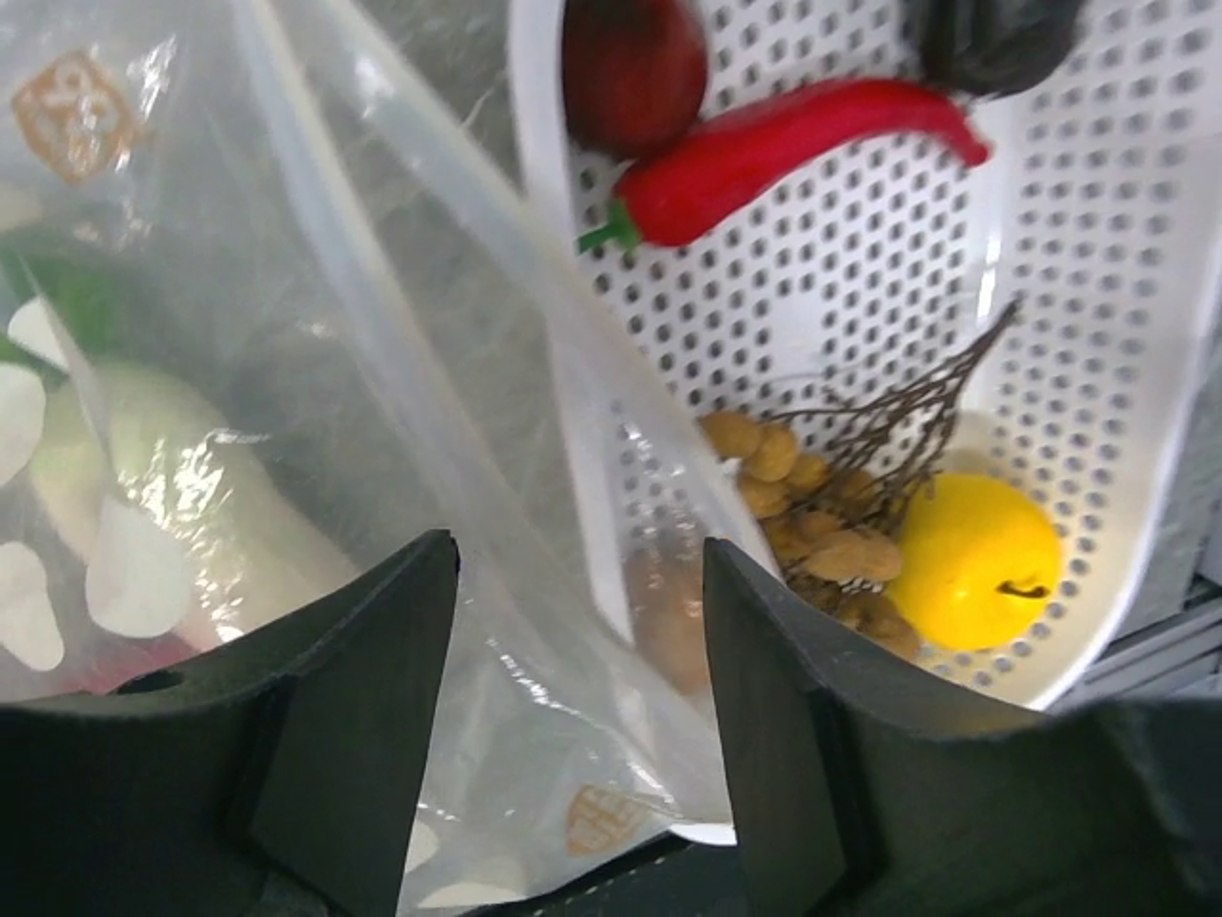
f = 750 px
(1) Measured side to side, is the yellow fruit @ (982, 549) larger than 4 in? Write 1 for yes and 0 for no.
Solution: 0
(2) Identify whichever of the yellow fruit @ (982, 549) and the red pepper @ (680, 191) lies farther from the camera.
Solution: yellow fruit
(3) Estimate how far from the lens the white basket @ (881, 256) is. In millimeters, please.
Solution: 305
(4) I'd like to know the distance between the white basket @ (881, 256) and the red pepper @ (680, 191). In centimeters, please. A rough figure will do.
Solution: 11
